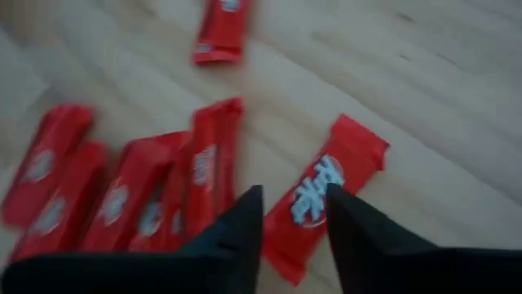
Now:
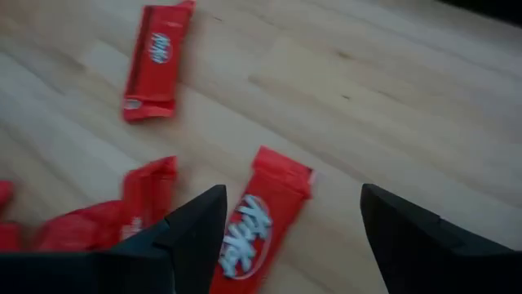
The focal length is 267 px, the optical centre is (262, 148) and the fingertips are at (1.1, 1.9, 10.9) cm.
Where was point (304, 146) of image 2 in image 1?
[363, 102]
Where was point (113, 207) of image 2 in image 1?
[184, 136]
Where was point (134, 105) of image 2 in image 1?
[205, 49]
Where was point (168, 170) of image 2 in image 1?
[234, 109]
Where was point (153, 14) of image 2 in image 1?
out of view
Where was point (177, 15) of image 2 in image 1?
out of view
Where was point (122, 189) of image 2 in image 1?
[192, 124]
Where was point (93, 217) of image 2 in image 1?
[166, 143]
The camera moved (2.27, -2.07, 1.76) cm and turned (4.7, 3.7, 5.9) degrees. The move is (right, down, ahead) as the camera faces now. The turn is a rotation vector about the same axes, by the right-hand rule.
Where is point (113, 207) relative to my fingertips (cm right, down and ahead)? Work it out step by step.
In image 1: (184, 136)
Lens distortion: small
Without the rotation = (184, 136) rotated by (-4.7, -3.7, -5.9) degrees = (165, 167)
Disparity in x = 165 - 113 = 52 px
Pixels from centre = 165 - 262 = -97 px
Depth = (focal length * move right - pixels from centre * move ahead) / disparity = (267 * 2.27 - (-97) * 1.76) / 52 = (606.09 - (-170.72)) / 52 = 776.81 / 52 = 14.9 cm
Right of the camera = (x - centre x) * depth / focal length = (113 - 262) * 14.9 / 267 = -8.3 cm
Down from the camera = (y - centre y) * depth / focal length = (207 - 148) * 14.9 / 267 = 3.3 cm
From the fingertips = (right, down, depth) - fingertips = (-8.3, 3.3, 14.9) - (1.1, 1.9, 10.9) = (-9.4, 1.4, 4.0) cm
Between the fingers? no
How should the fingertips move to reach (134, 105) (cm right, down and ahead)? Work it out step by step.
In image 1: (205, 49)
Lens distortion: small
Without the rotation = (205, 49) rotated by (-4.7, -3.7, -5.9) degrees = (180, 79)
Disparity in x = 180 - 134 = 46 px
Pixels from centre = 180 - 262 = -82 px
Depth = (focal length * move right - pixels from centre * move ahead) / disparity = (267 * 2.27 - (-82) * 1.76) / 46 = (606.09 - (-144.32)) / 46 = 750.41 / 46 = 16.3 cm
Right of the camera = (x - centre x) * depth / focal length = (134 - 262) * 16.3 / 267 = -7.8 cm
Down from the camera = (y - centre y) * depth / focal length = (105 - 148) * 16.3 / 267 = -2.6 cm
From the fingertips = (right, down, depth) - fingertips = (-7.8, -2.6, 16.3) - (1.1, 1.9, 10.9) = (-8.9, -4.5, 5.4) cm
Between the fingers? no
